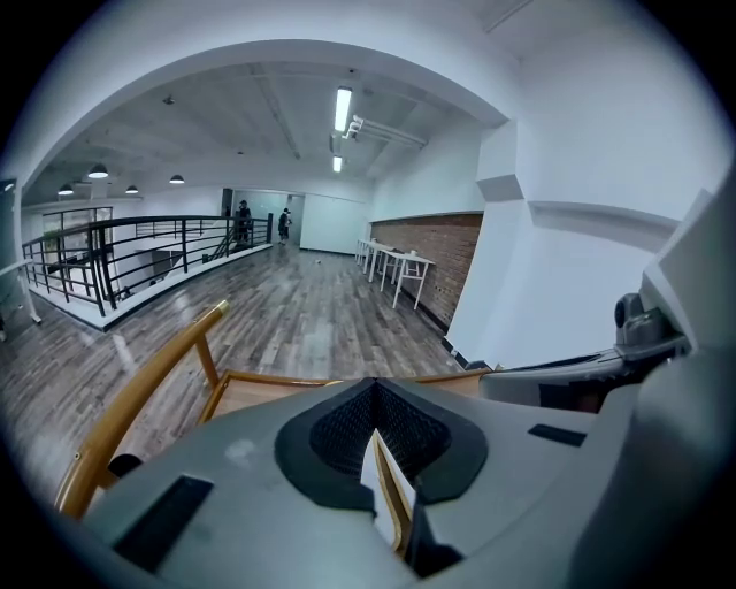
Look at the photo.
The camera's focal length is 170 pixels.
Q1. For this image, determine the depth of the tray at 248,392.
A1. 0.254 m.

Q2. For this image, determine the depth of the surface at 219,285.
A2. 2.092 m.

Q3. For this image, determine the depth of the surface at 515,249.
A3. 1.052 m.

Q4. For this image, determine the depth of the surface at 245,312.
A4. 1.649 m.

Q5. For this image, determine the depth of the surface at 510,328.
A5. 1.211 m.

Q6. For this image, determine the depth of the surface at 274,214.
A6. 4.689 m.

